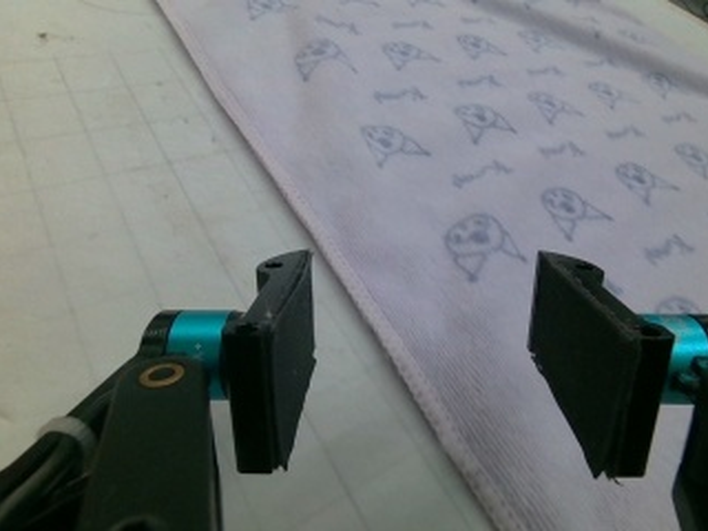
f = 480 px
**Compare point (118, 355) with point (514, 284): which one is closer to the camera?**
Point (118, 355) is closer.

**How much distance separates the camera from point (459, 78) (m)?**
I'd estimate 0.245 meters.

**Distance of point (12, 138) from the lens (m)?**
0.158 meters, roughly.

